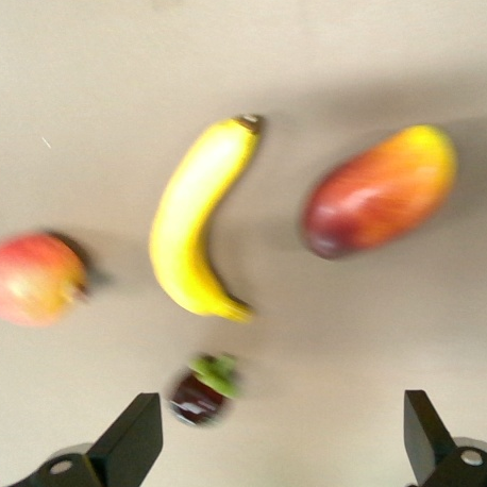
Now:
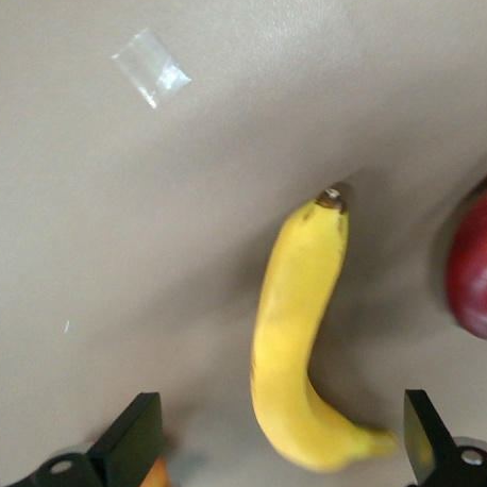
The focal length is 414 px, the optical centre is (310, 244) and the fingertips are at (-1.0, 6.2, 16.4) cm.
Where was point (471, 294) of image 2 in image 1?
[313, 219]
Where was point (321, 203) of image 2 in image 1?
[240, 122]
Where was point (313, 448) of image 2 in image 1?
[189, 296]
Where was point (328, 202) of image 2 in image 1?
[245, 123]
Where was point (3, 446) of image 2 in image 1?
out of view
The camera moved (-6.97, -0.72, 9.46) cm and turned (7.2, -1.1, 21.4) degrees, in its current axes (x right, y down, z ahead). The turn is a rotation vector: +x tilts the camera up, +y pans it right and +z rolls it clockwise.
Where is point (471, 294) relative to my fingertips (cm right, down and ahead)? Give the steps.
Match in image 1: (313, 219)
Lens distortion: small
Without the rotation = (313, 219) rotated by (-7.2, 1.1, -21.4) degrees = (321, 269)
Disparity in x = 321 - 471 = -150 px
Pixels from centre = 321 - 310 = 11 px
Depth = (focal length * move right - pixels from centre * move ahead) / disparity = (414 * (-6.97) - 11 * 9.46) / (-150) = (-2885.58 - 104.06) / (-150) = -2989.64 / (-150) = 19.9 cm
Right of the camera = (x - centre x) * depth / focal length = (471 - 310) * 19.9 / 414 = 7.7 cm
Down from the camera = (y - centre y) * depth / focal length = (294 - 244) * 19.9 / 414 = 2.4 cm
From the fingertips = (right, down, depth) - fingertips = (7.7, 2.4, 19.9) - (-1.0, 6.2, 16.4) = (8.7, -3.8, 3.5) cm
If I closed now, would that point be between the fingertips? no
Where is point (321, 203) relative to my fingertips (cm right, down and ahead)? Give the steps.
Match in image 1: (240, 122)
Lens distortion: small
Without the rotation = (240, 122) rotated by (-7.2, 1.1, -21.4) degrees = (220, 207)
Disparity in x = 220 - 321 = -101 px
Pixels from centre = 220 - 310 = -90 px
Depth = (focal length * move right - pixels from centre * move ahead) / disparity = (414 * (-6.97) - (-90) * 9.46) / (-101) = (-2885.58 - (-851.4)) / (-101) = -2034.18 / (-101) = 20.1 cm
Right of the camera = (x - centre x) * depth / focal length = (321 - 310) * 20.1 / 414 = 0.5 cm
Down from the camera = (y - centre y) * depth / focal length = (203 - 244) * 20.1 / 414 = -2.0 cm
From the fingertips = (right, down, depth) - fingertips = (0.5, -2.0, 20.1) - (-1.0, 6.2, 16.4) = (1.5, -8.2, 3.7) cm
If I closed now, would that point be between the fingertips? no
